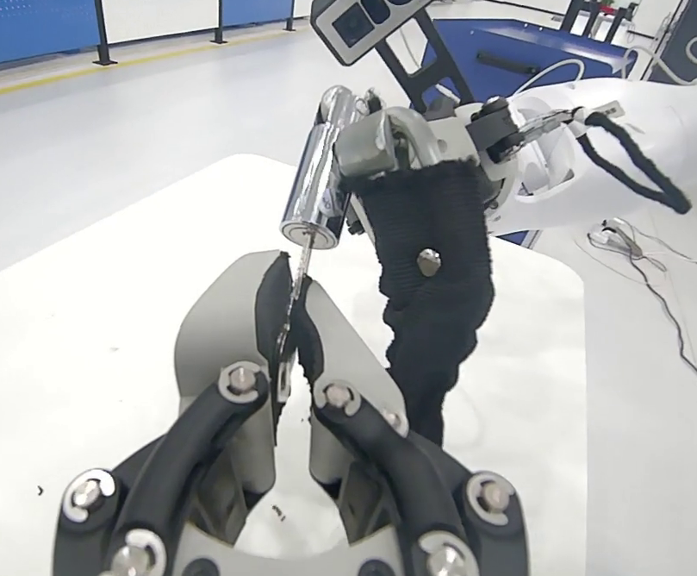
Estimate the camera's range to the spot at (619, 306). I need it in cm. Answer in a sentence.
In camera coordinates, the spot at (619, 306) has a depth of 171.7 centimeters.

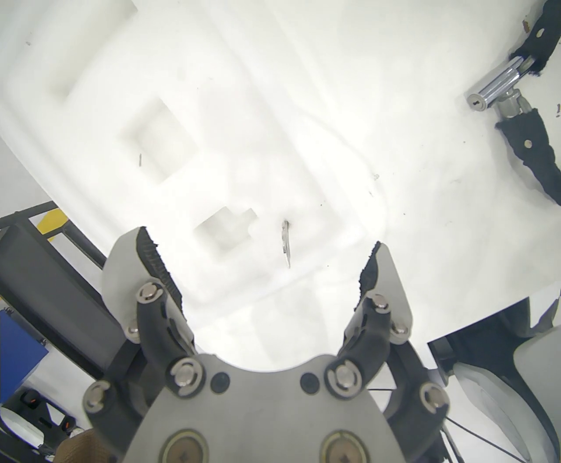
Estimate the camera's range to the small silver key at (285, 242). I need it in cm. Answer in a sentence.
In camera coordinates, the small silver key at (285, 242) has a depth of 17.0 centimeters.

